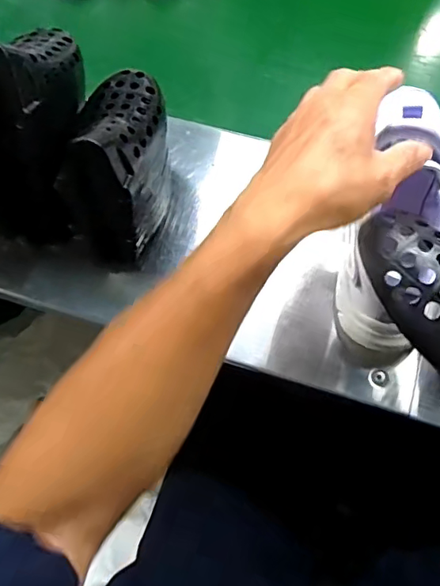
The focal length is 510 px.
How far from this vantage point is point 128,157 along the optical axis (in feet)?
1.346

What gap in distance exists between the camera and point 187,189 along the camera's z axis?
54.3 centimetres

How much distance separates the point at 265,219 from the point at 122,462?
0.156 meters

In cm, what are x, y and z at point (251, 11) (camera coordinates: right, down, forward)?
(4.5, -39.0, 66.7)

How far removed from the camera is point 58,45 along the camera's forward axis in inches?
16.98

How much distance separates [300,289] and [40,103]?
361mm

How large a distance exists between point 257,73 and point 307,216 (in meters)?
0.451

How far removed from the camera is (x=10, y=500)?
298mm

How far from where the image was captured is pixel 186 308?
29.2 cm

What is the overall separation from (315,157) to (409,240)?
3.72 inches

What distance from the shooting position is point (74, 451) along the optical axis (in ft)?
0.972

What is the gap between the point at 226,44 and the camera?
66.4cm

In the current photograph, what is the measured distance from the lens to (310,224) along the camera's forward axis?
28.7 cm

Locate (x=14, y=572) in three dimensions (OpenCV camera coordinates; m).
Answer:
(-0.090, 0.124, 0.270)

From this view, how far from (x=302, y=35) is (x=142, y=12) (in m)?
0.220

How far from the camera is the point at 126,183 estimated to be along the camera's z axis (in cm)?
41.4

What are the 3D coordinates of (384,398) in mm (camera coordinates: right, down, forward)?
(196, 119, 599)

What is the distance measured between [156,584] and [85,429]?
0.335 metres
